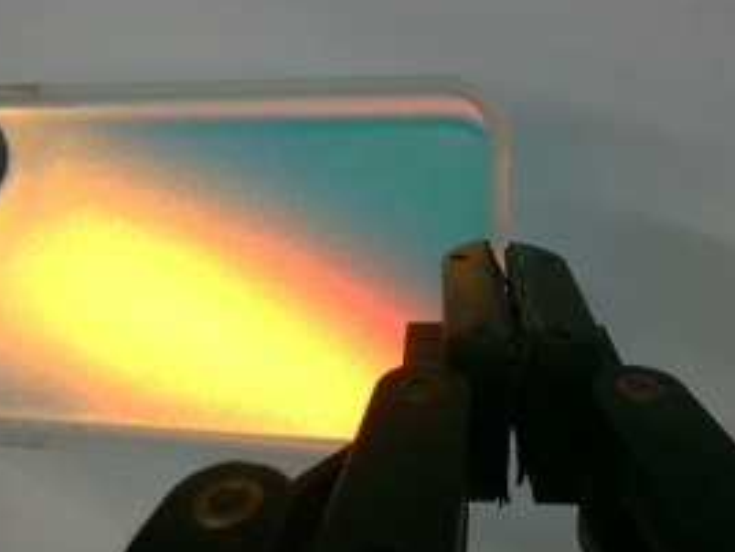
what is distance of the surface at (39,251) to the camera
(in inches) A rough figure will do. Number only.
8

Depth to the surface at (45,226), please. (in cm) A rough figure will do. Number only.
19

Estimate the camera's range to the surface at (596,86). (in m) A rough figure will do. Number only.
0.15

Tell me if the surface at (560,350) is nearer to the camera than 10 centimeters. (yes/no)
yes

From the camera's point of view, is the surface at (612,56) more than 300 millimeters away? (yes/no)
no

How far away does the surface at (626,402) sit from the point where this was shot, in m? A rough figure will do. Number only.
0.07

